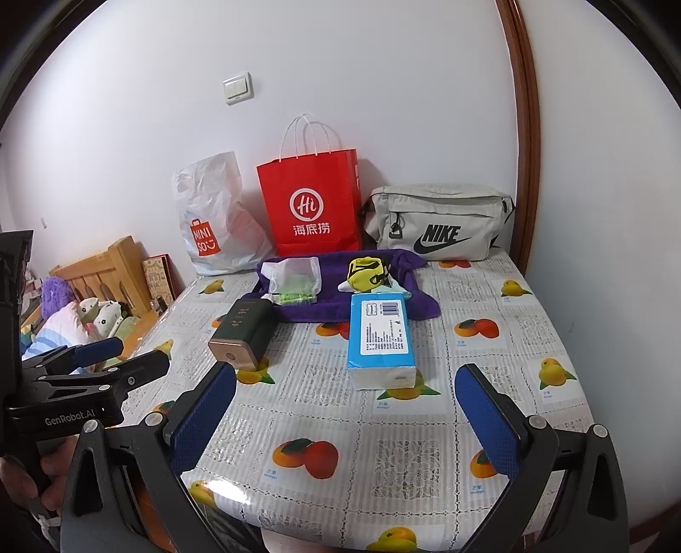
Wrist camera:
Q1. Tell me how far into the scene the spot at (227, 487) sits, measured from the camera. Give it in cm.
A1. around 23cm

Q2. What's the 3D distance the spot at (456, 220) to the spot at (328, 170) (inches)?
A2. around 13in

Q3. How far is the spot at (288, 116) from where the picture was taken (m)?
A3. around 0.60m

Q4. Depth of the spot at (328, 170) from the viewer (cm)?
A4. around 56cm

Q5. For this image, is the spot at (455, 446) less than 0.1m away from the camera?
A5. no

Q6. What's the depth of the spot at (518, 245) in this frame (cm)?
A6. around 69cm

